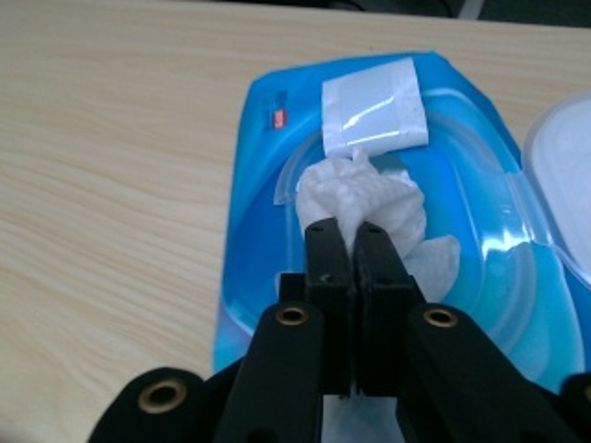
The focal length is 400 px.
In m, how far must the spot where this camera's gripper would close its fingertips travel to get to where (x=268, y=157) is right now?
0.067

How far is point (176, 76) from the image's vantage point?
0.330 meters

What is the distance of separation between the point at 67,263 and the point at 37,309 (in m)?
0.029

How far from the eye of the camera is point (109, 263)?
22.8 cm

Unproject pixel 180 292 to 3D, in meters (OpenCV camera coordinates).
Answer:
(-0.060, 0.037, 0.210)

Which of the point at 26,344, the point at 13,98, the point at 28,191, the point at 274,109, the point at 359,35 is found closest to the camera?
the point at 274,109

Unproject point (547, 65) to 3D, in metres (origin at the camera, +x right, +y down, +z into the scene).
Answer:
(0.171, -0.106, 0.267)

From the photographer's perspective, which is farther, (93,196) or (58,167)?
(58,167)

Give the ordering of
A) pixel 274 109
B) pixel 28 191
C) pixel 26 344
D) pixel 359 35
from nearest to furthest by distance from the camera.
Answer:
pixel 274 109 < pixel 26 344 < pixel 28 191 < pixel 359 35

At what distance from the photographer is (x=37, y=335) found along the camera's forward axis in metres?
0.208

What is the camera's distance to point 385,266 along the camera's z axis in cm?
8.0

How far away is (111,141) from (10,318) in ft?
0.446

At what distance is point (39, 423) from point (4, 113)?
0.273 m

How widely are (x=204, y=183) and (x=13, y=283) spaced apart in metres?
0.121

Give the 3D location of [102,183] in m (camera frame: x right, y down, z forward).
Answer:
(-0.128, -0.025, 0.268)

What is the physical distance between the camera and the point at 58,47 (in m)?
0.396

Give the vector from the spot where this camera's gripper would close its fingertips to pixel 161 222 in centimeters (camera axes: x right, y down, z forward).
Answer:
(-9.0, -0.6, 12.8)

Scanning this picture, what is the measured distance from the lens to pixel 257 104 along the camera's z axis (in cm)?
18.4

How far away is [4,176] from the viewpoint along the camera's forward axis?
289 millimetres

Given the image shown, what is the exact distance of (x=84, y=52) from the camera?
38.0 cm

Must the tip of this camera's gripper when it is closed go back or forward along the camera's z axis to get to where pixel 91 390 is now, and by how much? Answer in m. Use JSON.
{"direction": "forward", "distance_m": 0.074}

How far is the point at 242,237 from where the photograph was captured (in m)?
0.148

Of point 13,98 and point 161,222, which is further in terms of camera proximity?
point 13,98

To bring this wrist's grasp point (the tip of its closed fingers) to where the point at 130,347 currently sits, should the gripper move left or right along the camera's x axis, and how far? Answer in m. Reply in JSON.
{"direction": "left", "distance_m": 0.091}

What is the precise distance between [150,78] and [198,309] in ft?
0.729

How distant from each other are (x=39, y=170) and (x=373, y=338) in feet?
0.967
